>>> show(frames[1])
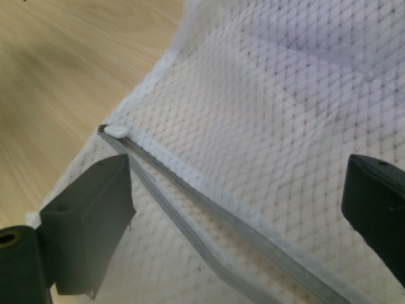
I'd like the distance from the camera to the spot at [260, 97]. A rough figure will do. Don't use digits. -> Seventeen centimetres.
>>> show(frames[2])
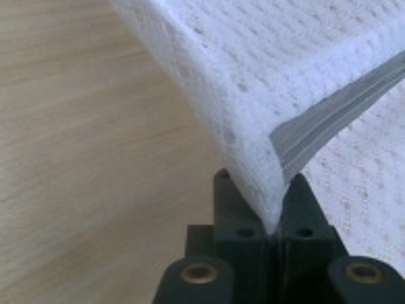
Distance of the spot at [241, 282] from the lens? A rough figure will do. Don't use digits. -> Eight centimetres.
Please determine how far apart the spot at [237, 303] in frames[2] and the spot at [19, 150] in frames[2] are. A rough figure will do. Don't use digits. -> Seven centimetres.
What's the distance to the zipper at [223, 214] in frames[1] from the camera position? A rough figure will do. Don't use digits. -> Fifteen centimetres.
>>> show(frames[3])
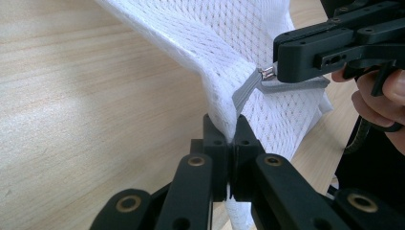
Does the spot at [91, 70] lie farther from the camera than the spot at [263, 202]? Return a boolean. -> True
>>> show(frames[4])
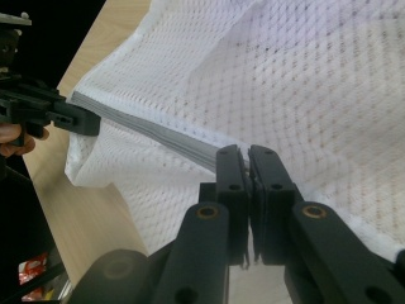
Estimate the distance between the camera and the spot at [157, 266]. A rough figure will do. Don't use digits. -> Six centimetres.
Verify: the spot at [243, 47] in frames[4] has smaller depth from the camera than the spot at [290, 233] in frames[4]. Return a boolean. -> False
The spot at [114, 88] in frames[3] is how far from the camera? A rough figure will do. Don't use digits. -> Twelve centimetres.
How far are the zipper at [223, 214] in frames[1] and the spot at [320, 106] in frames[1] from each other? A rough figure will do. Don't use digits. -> Eight centimetres.
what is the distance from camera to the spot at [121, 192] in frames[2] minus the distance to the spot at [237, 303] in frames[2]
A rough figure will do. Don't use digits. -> Five centimetres.
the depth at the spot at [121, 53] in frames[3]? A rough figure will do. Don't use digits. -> Twelve centimetres.
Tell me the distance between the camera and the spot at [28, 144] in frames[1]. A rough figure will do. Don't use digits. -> Twenty-two centimetres.
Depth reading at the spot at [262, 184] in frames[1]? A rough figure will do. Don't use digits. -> Fifteen centimetres.
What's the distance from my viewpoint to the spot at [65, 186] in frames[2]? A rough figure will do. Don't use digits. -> Twelve centimetres.
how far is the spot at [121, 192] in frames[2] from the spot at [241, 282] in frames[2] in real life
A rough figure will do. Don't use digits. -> Six centimetres.
